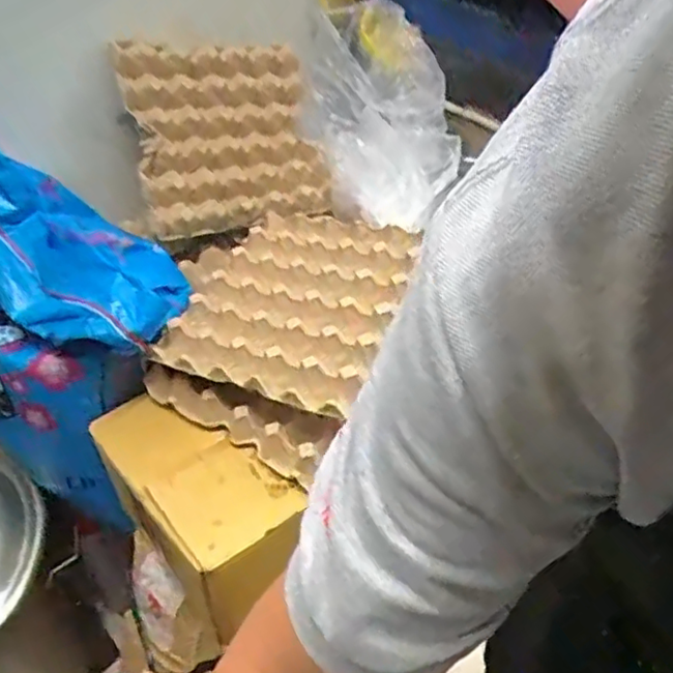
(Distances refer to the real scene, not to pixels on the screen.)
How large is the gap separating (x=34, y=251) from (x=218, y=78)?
0.373 m

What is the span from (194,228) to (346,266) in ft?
0.850

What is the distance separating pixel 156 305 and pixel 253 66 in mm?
443

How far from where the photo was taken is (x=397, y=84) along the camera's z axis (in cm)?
101.3

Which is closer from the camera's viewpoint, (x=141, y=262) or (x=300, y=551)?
(x=300, y=551)

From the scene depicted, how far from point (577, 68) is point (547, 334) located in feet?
0.254

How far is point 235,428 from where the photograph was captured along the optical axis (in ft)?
2.478

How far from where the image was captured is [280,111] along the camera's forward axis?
1.005 metres

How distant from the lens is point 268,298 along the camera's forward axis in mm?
829

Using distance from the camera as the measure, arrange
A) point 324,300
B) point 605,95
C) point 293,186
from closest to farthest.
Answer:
point 605,95
point 324,300
point 293,186

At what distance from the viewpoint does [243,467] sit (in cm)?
76.0

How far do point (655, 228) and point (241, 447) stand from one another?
647mm

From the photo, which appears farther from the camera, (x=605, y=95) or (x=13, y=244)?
(x=13, y=244)

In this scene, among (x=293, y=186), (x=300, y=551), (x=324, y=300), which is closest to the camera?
(x=300, y=551)

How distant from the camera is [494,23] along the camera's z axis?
0.957 m

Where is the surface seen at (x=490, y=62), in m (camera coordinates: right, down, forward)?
(0.229, -0.408, 0.984)

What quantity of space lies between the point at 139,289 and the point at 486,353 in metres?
0.660

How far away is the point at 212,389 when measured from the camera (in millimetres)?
767

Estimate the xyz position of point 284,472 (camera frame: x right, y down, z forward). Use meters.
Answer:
(-0.059, 0.153, 0.744)

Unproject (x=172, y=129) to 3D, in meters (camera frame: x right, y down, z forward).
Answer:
(-0.232, -0.292, 0.935)

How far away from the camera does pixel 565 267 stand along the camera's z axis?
184 millimetres

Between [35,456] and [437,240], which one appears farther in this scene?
[35,456]

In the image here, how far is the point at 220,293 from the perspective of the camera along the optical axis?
0.841m
